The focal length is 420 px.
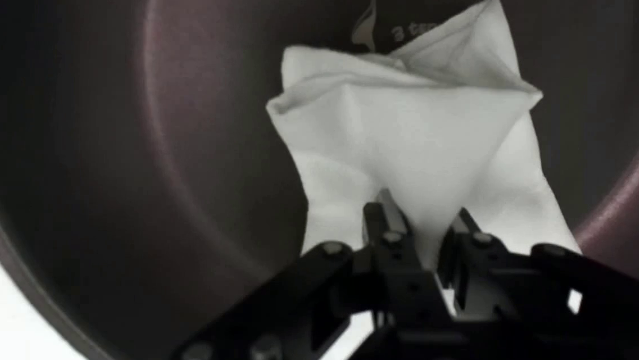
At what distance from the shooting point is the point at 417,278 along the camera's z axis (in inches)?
3.99

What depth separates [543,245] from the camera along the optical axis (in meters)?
0.12

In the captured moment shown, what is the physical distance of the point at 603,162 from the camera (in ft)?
0.63

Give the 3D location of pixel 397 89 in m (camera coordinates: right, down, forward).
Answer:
(0.028, -0.033, 0.148)

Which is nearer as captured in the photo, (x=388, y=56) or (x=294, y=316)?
(x=294, y=316)

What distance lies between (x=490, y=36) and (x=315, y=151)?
80 mm

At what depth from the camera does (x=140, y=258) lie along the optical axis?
0.18 meters

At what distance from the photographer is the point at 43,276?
14.6 cm

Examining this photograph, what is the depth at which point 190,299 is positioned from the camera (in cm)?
18.9

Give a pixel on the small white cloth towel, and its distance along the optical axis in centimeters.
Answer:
[424,133], 14.6 centimeters

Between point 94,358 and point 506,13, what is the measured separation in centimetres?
20.5

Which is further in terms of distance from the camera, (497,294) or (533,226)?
(533,226)

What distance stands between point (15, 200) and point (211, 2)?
0.10m

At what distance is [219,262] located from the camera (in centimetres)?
19.9

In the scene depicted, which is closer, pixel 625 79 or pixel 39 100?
pixel 39 100

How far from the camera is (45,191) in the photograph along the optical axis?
151 millimetres

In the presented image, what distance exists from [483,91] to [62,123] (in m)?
0.15

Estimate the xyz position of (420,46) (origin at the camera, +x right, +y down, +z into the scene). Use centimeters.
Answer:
(4.0, -5.4, 16.4)
